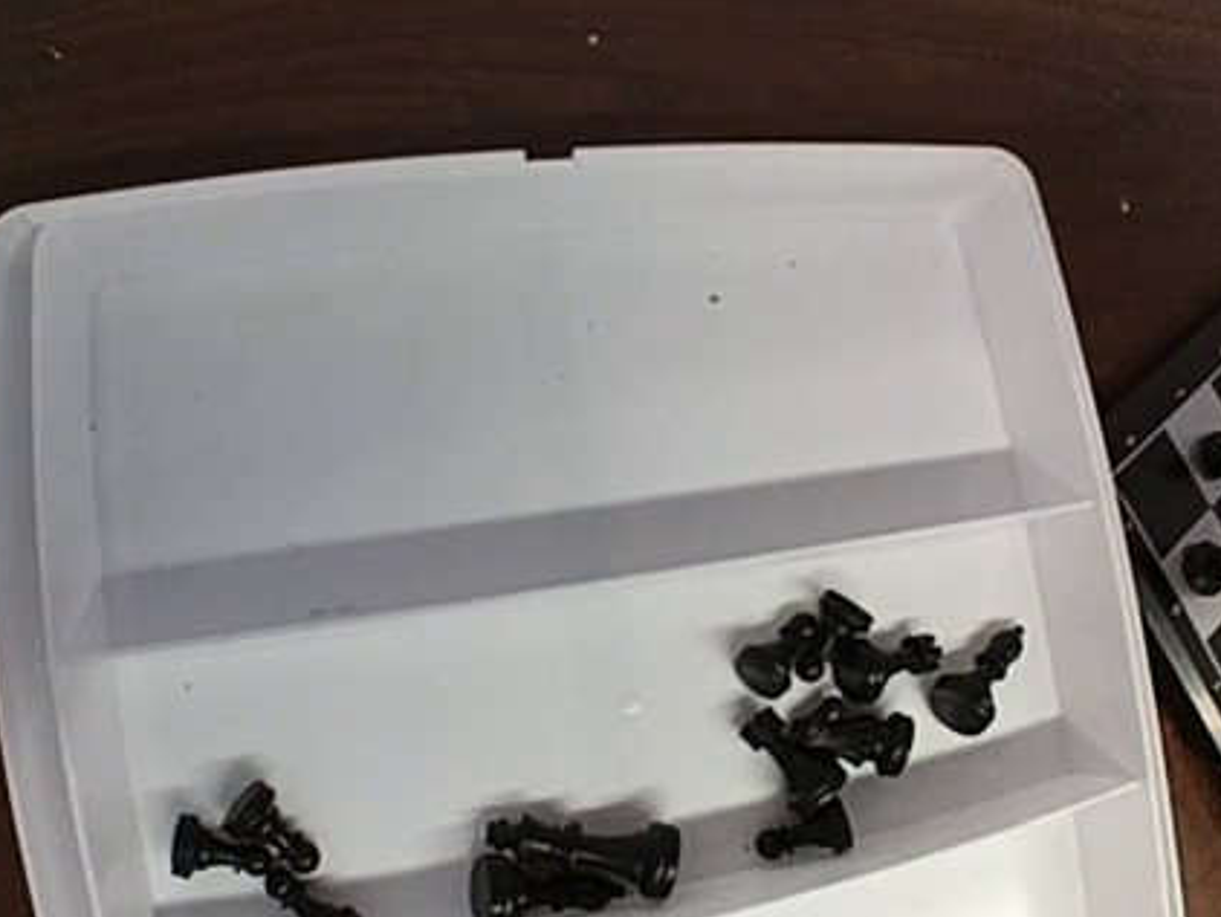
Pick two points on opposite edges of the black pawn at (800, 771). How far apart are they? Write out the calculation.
Physical size ≈ 2.9 cm
Endpoints: (749, 720), (829, 800)
Size in the image = √((829 − 749)² + (800 − 720)²) = 113 px
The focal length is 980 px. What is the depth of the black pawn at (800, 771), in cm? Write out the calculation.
Distance from the camera = focal length × physical size / size in the image = 980 × 2.9 / 113 = 25.2 cm
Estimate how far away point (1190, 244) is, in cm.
33.0
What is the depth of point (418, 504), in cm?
23.7
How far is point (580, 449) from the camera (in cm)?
25.1
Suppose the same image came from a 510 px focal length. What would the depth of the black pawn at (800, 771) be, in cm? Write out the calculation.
Distance from the camera = focal length × physical size / size in the image = 510 × 2.9 / 113 = 13.1 cm
